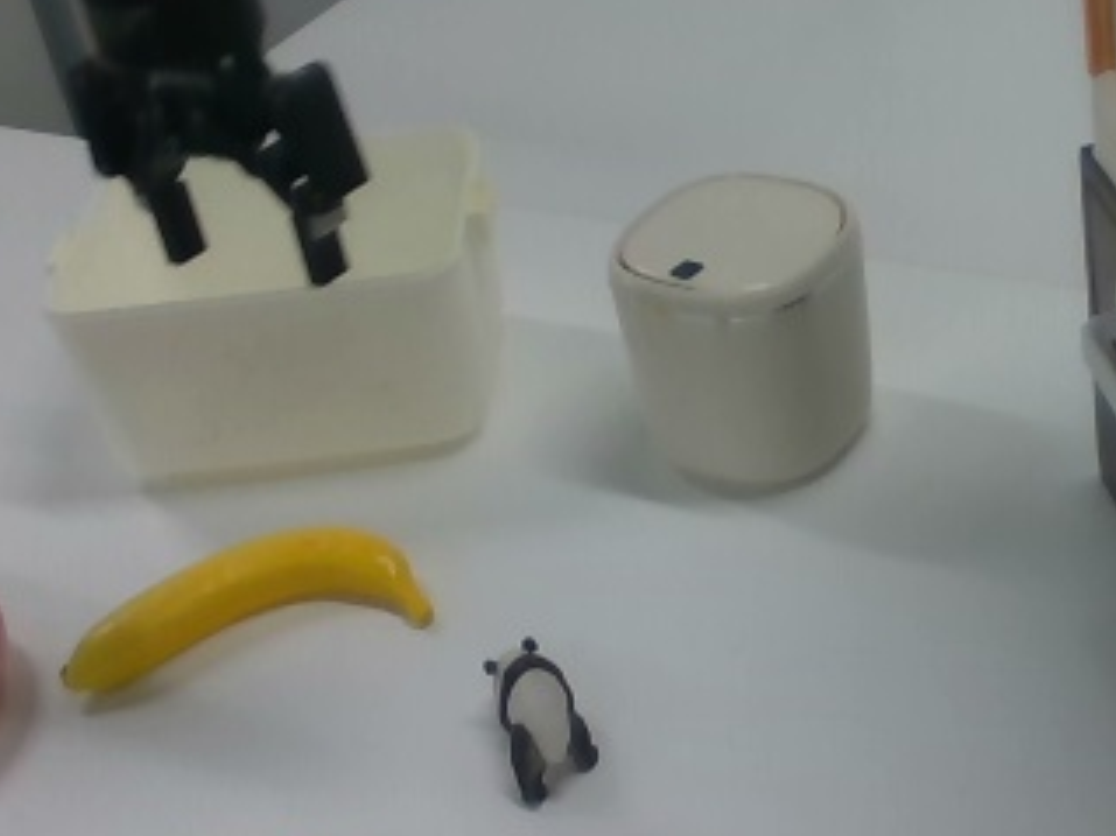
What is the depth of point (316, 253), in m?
0.97
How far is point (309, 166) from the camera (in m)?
0.93
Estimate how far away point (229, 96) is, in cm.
93.7
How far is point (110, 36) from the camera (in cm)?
91.7
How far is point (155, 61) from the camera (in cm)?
91.6
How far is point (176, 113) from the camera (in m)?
0.96
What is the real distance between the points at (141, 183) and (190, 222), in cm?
3.4
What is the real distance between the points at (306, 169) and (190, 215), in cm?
11.9
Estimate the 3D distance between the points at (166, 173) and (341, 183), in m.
0.12
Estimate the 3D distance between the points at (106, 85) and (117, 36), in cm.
7.9
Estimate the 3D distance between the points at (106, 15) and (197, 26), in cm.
3.9
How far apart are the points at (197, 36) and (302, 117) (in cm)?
5.6
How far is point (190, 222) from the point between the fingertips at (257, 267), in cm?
4.7
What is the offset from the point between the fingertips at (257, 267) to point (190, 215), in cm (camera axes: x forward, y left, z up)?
1.8, 3.7, 2.6
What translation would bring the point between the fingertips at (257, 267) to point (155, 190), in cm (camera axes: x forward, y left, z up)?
-0.1, 4.8, 3.6
